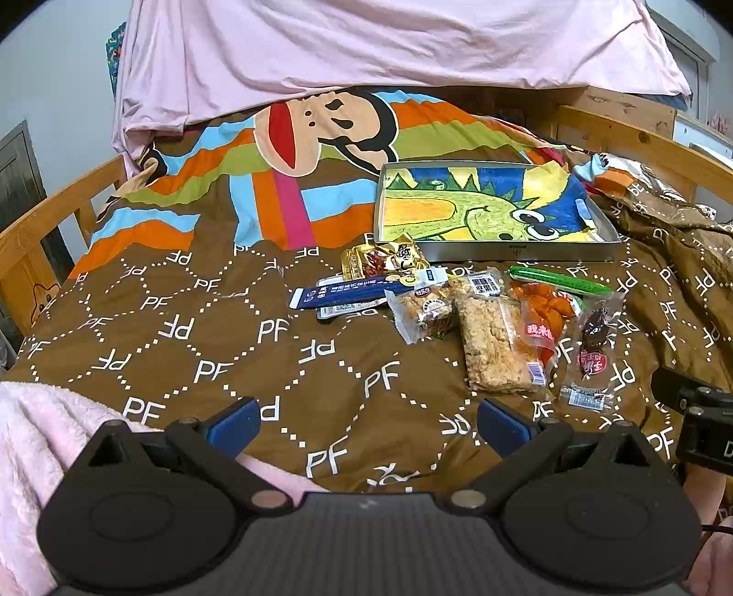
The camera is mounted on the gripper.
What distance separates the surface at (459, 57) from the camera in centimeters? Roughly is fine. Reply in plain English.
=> The camera is 58 cm from the surface at (459, 57).
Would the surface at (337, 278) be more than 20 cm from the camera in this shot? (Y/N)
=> Y
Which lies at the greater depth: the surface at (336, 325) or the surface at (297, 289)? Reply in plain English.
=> The more distant is the surface at (297, 289).
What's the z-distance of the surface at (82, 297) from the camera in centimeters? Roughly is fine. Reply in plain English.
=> Its depth is about 29 cm.
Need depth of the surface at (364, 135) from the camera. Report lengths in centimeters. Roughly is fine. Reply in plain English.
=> 60 cm.
